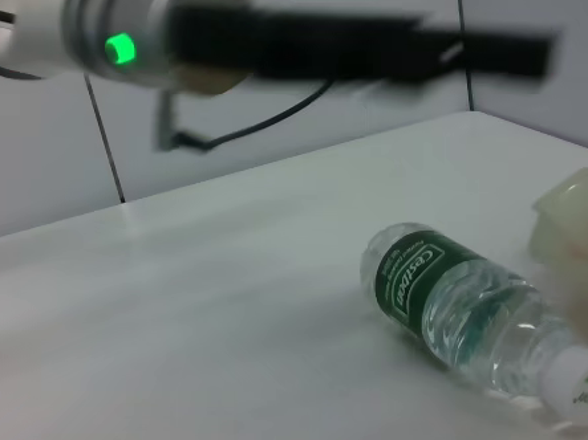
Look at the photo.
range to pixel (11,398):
50 cm
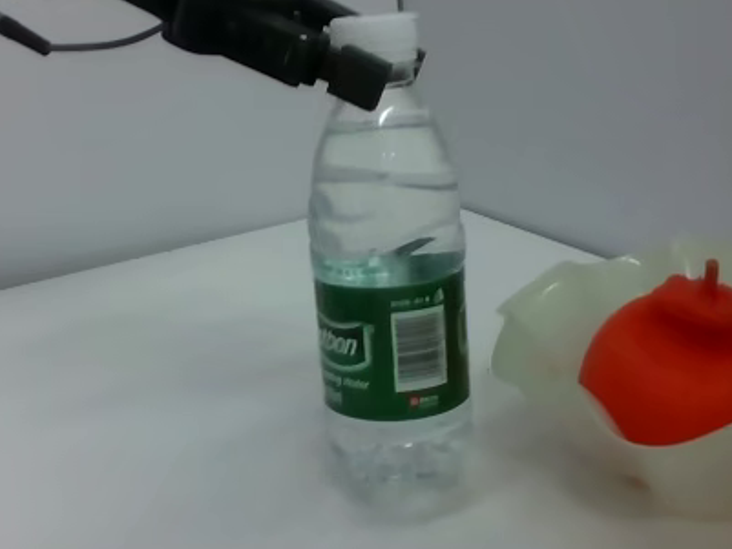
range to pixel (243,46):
41 cm
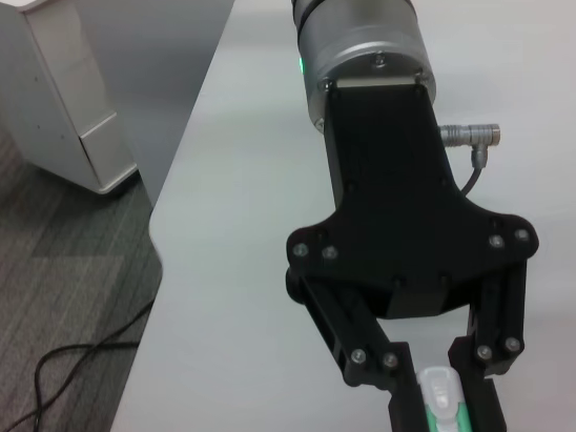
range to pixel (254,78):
58 cm
